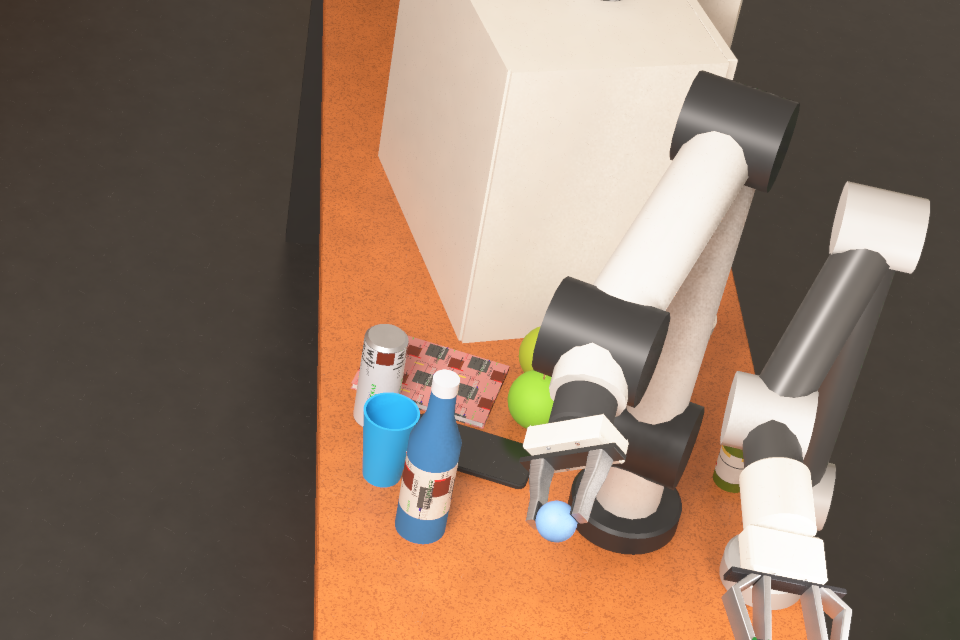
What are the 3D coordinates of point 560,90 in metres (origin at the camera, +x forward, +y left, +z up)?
(2.528, -0.096, 0.273)

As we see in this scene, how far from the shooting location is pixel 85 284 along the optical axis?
148.11 inches

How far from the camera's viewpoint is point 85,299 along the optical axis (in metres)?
3.731

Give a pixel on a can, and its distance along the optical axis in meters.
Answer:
(380, 364), 2.528 meters

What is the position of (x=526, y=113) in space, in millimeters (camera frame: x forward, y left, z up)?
(2535, -56, 247)

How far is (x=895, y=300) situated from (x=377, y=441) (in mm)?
1854

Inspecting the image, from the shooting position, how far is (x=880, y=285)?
7.128ft

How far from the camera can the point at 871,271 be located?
213.5 cm

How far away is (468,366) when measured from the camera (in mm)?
2705

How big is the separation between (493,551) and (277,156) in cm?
181.8

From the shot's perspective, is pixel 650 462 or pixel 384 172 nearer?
pixel 650 462

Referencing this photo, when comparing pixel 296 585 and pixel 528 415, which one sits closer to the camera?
pixel 528 415

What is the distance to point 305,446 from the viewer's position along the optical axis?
138.78 inches

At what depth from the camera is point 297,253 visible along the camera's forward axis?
3.918m

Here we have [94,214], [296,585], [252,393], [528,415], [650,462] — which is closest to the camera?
[650,462]

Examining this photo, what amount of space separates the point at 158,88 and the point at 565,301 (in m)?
2.307

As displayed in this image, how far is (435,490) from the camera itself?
2410mm

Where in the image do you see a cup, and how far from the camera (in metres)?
(387, 437), 2.463 metres

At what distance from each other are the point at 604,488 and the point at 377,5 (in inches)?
45.48
